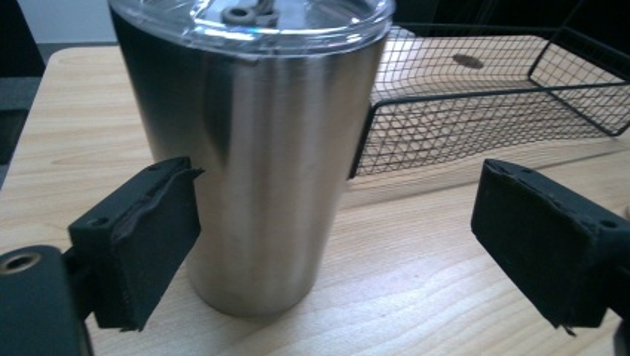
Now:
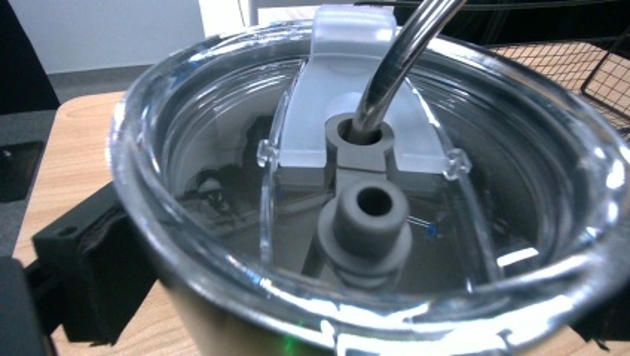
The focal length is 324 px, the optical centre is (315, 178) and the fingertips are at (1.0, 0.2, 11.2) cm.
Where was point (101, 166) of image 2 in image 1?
[90, 104]
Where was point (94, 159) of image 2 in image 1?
[83, 98]
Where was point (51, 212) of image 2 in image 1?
[45, 135]
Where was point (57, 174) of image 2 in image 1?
[50, 107]
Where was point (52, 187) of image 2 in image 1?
[45, 116]
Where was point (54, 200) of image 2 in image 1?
[47, 127]
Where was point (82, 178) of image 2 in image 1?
[73, 112]
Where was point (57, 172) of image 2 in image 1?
[50, 106]
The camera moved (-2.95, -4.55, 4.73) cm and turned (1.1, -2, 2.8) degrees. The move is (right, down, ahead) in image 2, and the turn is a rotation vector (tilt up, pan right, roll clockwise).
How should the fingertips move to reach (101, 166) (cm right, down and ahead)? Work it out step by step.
In image 1: (90, 104)
Lens distortion: small
Corrected for the turn = (90, 104) rotated by (-1.1, 2, -2.8) degrees = (104, 123)
Parallax in y = 123 − 166 = -43 px
Pixels from centre = 123 − 178 = -55 px
Depth = (focal length × move down − pixels from centre × move ahead) ÷ parallax = (324 × (-4.55) − (-55) × 4.73) ÷ (-43) = (-1474.2 − (-260.15)) ÷ (-43) = -1214.05 ÷ (-43) = 28.2 cm
Right of the camera = (x − centre x) × depth ÷ focal length = (101 − 315) × 28.2 ÷ 324 = -18.6 cm
Down from the camera = (y − centre y) × depth ÷ focal length = (166 − 178) × 28.2 ÷ 324 = -1.0 cm
Offset = (right, down, depth) − fingertips = (-18.6, -1.0, 28.2) − (1.0, 0.2, 11.2) = (-19.6, -1.2, 17.0) cm
Would closing now pinch that exact spot? no
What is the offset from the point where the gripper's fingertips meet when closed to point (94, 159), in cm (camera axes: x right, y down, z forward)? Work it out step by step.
In image 1: (83, 98)
Lens distortion: small
Corrected for the turn = (83, 98) rotated by (-1.1, 2, -2.8) degrees = (97, 117)
Parallax in y = 117 − 159 = -42 px
Pixels from centre = 117 − 178 = -61 px
Depth = (focal length × move down − pixels from centre × move ahead) ÷ parallax = (324 × (-4.55) − (-61) × 4.73) ÷ (-42) = (-1474.2 − (-288.53)) ÷ (-42) = -1185.67 ÷ (-42) = 28.2 cm
Right of the camera ≈ -19.5 cm
Down from the camera ≈ -1.7 cm
Offset = (right, down, depth) − fingertips = (-19.5, -1.7, 28.2) − (1.0, 0.2, 11.2) = (-20.5, -1.9, 17.0) cm
Would closing now pinch that exact spot? no
